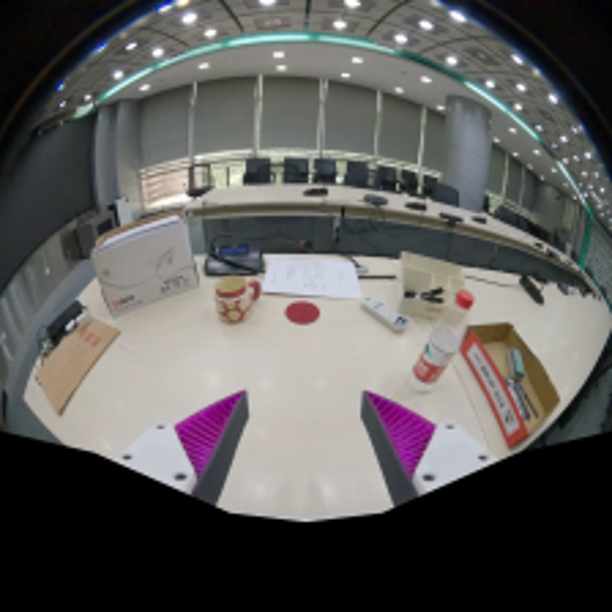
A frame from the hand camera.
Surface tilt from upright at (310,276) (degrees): 87
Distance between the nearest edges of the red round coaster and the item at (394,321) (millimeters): 119
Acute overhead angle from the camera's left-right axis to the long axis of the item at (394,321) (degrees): 49
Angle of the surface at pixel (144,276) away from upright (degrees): 0
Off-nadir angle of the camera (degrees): 53
